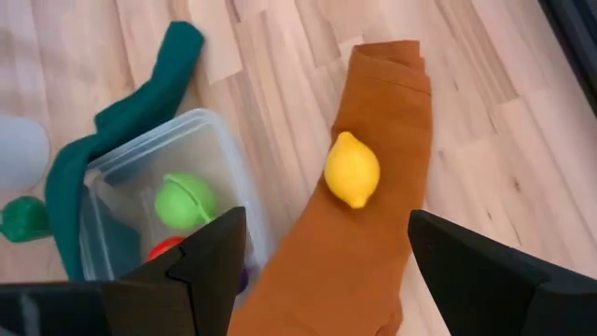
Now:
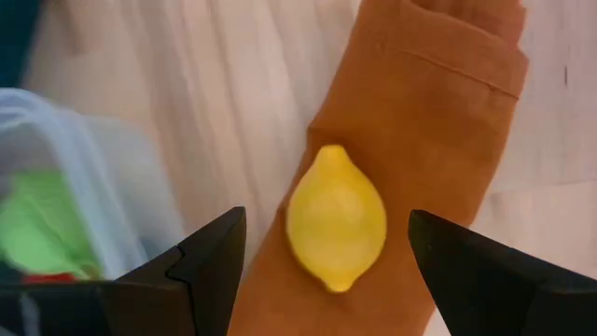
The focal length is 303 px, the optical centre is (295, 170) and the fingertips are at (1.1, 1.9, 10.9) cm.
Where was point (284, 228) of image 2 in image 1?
[324, 178]
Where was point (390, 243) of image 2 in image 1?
[383, 182]
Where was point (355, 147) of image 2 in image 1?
[357, 131]
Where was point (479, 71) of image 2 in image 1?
[409, 84]
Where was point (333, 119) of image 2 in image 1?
[344, 118]
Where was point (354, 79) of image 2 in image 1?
[351, 94]
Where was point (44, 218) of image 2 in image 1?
[186, 189]
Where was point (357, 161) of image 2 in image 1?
[359, 138]
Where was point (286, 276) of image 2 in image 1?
[326, 205]
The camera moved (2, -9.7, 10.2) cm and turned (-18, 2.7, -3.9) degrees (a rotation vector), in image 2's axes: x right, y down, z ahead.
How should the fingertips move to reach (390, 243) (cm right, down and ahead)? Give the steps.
Same point in image 1: (383, 182)
Lens distortion: small
Corrected for the turn = (383, 182) rotated by (18, -2.7, 3.9) degrees = (373, 91)
Shift in y = 91 - 243 = -152 px
Pixels from centre = 91 - 170 = -79 px
Depth = (focal length * move down - pixels from centre * move ahead) / shift = (303 * (-9.7) - (-79) * 10.2) / (-152) = (-2939.1 - (-805.8)) / (-152) = -2133.3 / (-152) = 14.0 cm
Right of the camera = (x - centre x) * depth / focal length = (390 - 295) * 14.0 / 303 = 4.4 cm
Down from the camera = (y - centre y) * depth / focal length = (243 - 170) * 14.0 / 303 = 3.4 cm
Offset = (right, down, depth) - fingertips = (4.4, 3.4, 14.0) - (1.1, 1.9, 10.9) = (3.3, 1.5, 3.1) cm
Between the fingers? no
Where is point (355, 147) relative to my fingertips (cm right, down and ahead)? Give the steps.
Same point in image 1: (357, 131)
Lens distortion: small
Corrected for the turn = (357, 131) rotated by (18, -2.7, 3.9) degrees = (353, 32)
Shift in y = 32 - 147 = -115 px
Pixels from centre = 32 - 170 = -138 px
Depth = (focal length * move down - pixels from centre * move ahead) / shift = (303 * (-9.7) - (-138) * 10.2) / (-115) = (-2939.1 - (-1407.6)) / (-115) = -1531.5 / (-115) = 13.3 cm
Right of the camera = (x - centre x) * depth / focal length = (355 - 295) * 13.3 / 303 = 2.6 cm
Down from the camera = (y - centre y) * depth / focal length = (147 - 170) * 13.3 / 303 = -1.0 cm
Offset = (right, down, depth) - fingertips = (2.6, -1.0, 13.3) - (1.1, 1.9, 10.9) = (1.5, -2.9, 2.4) cm
Between the fingers? no
